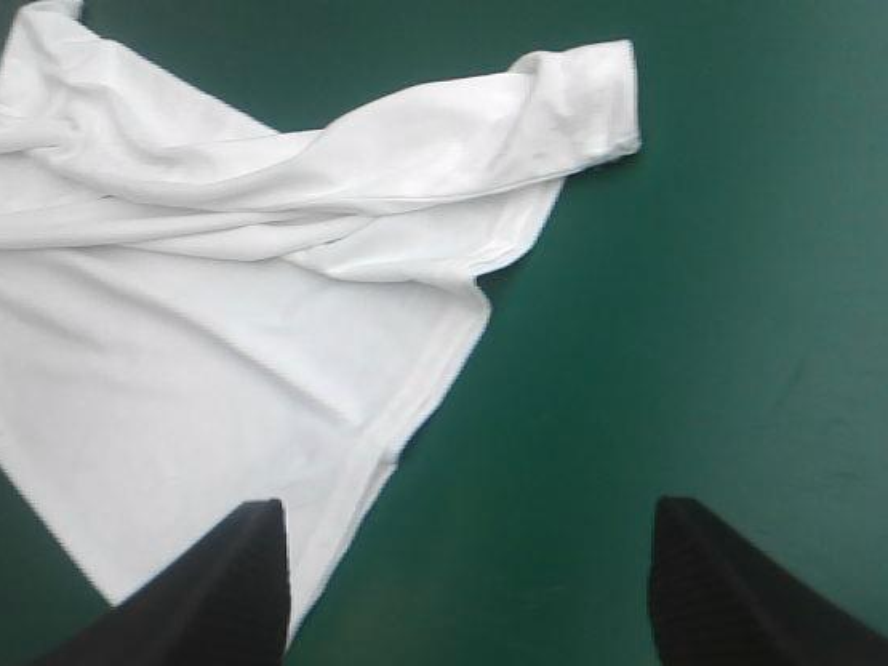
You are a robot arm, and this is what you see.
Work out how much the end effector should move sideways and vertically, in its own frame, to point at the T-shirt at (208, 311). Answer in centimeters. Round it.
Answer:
16 left, 8 down
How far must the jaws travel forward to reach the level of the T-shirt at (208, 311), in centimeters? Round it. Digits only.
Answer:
37
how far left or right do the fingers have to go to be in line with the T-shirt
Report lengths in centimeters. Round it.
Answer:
16 left
